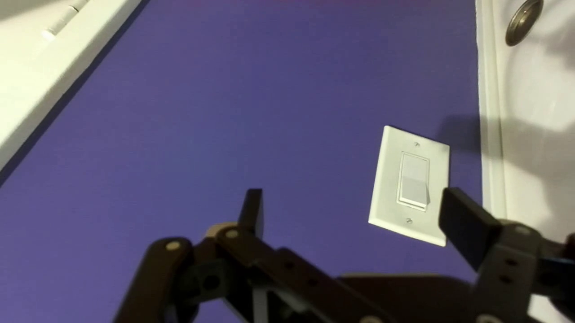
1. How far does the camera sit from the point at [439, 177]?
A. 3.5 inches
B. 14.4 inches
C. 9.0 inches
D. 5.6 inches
B.
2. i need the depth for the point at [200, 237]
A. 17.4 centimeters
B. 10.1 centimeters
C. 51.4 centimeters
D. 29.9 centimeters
D.
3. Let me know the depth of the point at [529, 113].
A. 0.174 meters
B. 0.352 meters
B.
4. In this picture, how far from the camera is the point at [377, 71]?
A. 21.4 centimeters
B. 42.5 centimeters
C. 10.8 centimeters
B.
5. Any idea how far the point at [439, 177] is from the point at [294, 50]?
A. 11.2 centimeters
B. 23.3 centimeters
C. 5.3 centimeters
B.
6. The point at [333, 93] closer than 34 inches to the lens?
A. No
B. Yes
B.
